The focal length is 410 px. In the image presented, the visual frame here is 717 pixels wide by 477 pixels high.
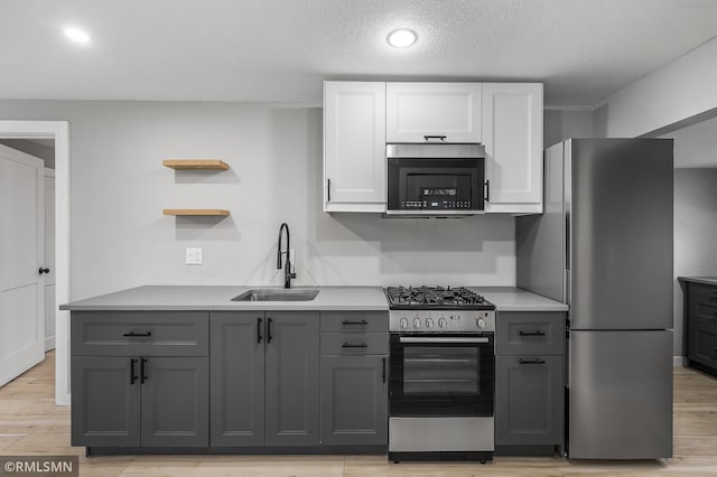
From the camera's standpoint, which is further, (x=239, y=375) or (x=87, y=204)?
(x=87, y=204)

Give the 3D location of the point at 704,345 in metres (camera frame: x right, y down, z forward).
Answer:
(3.30, 1.02, 3.95)

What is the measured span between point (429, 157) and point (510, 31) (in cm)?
80

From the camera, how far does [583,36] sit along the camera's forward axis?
2115 mm

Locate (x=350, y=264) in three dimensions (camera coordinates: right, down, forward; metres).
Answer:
(-0.06, 0.20, 3.13)

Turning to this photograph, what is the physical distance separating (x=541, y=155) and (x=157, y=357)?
2.64 m

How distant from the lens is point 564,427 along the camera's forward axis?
238cm

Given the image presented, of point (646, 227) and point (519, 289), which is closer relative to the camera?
point (646, 227)

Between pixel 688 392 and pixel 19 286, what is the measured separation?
592 cm

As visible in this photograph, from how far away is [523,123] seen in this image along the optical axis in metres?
2.68

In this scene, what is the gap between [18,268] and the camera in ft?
12.3

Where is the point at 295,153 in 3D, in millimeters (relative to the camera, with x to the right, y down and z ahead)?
(-480, -641, 3131)

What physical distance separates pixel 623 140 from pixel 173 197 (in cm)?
300

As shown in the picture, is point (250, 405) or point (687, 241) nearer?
point (250, 405)

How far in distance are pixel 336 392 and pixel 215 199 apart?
5.55 feet

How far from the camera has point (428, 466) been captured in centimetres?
234

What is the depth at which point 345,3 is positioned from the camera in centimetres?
184

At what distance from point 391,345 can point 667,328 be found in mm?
1537

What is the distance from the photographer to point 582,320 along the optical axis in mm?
2320

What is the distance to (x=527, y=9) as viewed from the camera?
187 centimetres

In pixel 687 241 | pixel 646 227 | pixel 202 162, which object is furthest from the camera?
pixel 687 241

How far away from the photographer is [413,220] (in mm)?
3123

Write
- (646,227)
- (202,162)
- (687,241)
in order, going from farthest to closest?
(687,241)
(202,162)
(646,227)
